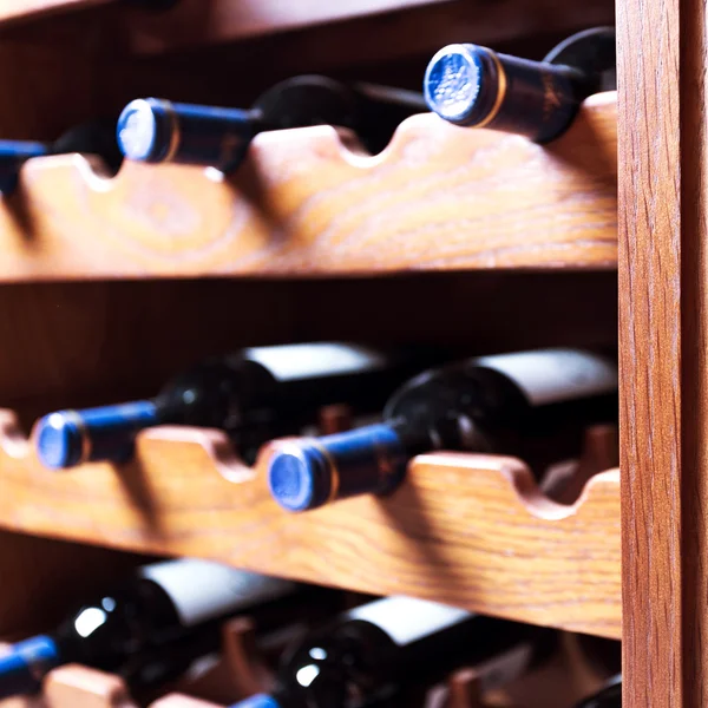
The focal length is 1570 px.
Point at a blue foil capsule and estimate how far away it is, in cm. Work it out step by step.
Pixel: (503, 91)
Opposite edges: (425, 78), (578, 105)
Apparent span = sqrt((578 - 425)^2 + (105 - 78)^2) = 155 px
Physical span ≈ 6.4 cm
Distance = focal length * physical span / apparent span = 1570 * 6.4 / 155 = 64.8 cm
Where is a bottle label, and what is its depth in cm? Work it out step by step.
Pixel: (212, 588)
Opposite edges: (139, 575), (293, 591)
Apparent span = sqrt((293 - 139)^2 + (591 - 575)^2) = 155 px
Physical span ≈ 8.9 cm
Distance = focal length * physical span / apparent span = 1570 * 8.9 / 155 = 90.1 cm
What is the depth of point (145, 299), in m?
0.998
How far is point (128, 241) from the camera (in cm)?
79.1
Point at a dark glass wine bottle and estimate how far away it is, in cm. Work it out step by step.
Pixel: (235, 399)
Opposite edges: (37, 445), (433, 356)
Apparent span = sqrt((433 - 37)^2 + (445 - 356)^2) = 406 px
Physical span ≈ 23.1 cm
Distance = focal length * physical span / apparent span = 1570 * 23.1 / 406 = 89.3 cm
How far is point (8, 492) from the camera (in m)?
0.859
